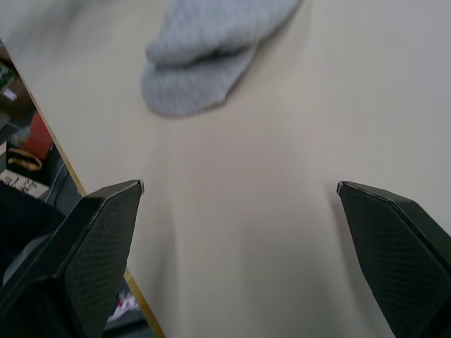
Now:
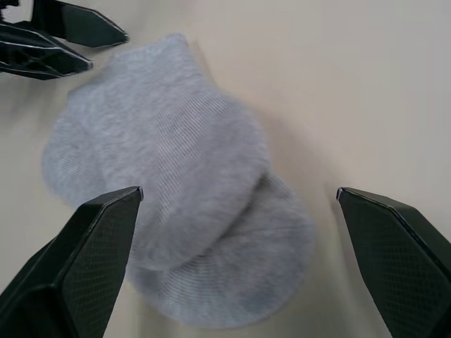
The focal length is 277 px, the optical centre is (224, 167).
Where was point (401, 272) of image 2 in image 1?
on the gripper
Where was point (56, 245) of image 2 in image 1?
on the gripper
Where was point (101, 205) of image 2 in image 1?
on the gripper
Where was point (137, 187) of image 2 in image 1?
on the gripper
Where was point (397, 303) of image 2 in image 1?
on the gripper
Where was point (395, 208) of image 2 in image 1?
on the gripper
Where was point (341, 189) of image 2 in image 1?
on the gripper
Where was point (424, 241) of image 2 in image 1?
on the gripper
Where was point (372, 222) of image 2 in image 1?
on the gripper
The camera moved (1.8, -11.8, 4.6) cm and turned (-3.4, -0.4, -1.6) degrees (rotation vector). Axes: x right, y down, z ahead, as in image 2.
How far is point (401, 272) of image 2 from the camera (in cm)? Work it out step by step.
Match in image 1: it moves with the camera, so can't triangulate
Depth by eye ≈ 6.7 cm
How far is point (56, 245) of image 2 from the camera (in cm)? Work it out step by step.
Match in image 1: it moves with the camera, so can't triangulate
Depth by eye ≈ 6.2 cm
